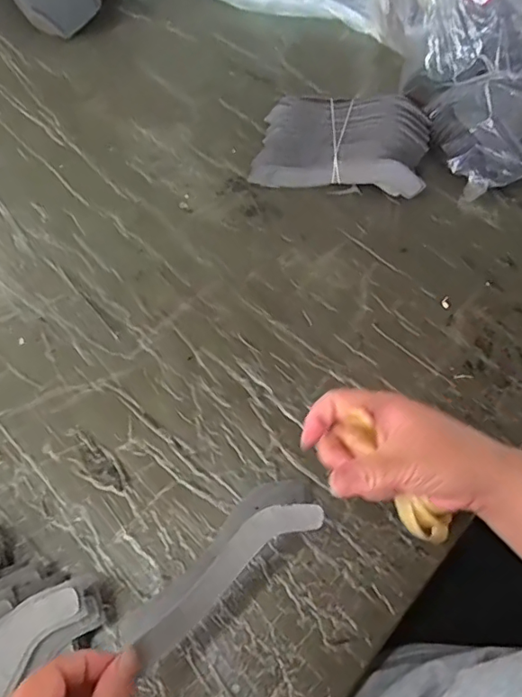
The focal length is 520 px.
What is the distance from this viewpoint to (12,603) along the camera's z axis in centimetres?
34.7

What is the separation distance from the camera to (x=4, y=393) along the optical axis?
0.44 m

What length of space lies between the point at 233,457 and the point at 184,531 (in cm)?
6.8

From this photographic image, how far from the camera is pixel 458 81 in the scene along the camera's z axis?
0.55 metres

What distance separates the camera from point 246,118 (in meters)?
0.62

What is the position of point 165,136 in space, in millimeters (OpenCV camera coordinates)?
(-112, -248, 604)

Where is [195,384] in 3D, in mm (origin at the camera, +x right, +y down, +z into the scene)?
(-57, 32, 451)

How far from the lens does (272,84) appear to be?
65.0 centimetres

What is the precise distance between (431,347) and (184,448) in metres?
0.24

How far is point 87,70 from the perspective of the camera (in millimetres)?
663

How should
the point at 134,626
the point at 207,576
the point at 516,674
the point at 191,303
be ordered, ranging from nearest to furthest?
the point at 516,674
the point at 207,576
the point at 134,626
the point at 191,303

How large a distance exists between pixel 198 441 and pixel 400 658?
0.23 metres

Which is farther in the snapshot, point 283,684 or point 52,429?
point 52,429

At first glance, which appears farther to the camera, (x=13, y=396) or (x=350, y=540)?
(x=13, y=396)

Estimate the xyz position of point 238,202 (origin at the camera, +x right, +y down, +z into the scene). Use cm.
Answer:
(-2.5, -15.8, 55.8)

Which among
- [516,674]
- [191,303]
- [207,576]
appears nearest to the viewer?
[516,674]

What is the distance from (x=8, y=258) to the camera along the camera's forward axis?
512 millimetres

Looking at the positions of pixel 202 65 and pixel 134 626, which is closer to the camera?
pixel 134 626

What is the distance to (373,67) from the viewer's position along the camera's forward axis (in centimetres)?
69.2

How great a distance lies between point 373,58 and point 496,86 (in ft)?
0.77

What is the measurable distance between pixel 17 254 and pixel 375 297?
0.36 m

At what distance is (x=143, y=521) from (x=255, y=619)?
4.25 inches

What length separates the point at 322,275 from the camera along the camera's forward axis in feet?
1.69
